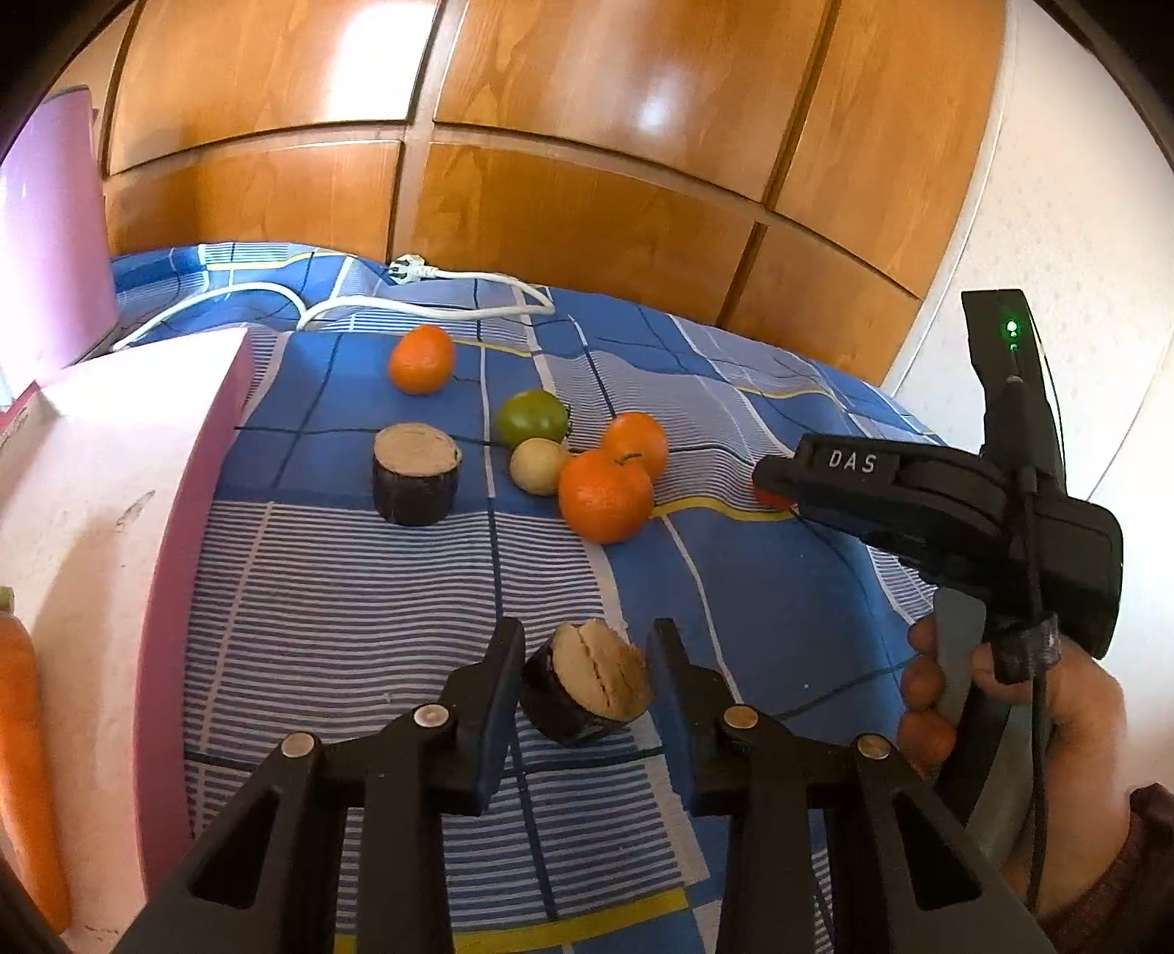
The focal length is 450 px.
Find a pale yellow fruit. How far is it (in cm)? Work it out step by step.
Pixel: (536, 465)
Endpoints: (526, 491), (547, 440)
Size in the image = √((547 - 526)² + (491 - 440)²) = 55 px
Actual size ≈ 2.4 cm
Distance = focal length · actual size / size in the image = 450 · 2.4 / 55 = 19.6 cm
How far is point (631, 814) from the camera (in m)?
0.105
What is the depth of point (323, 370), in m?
0.226
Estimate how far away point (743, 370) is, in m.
0.404
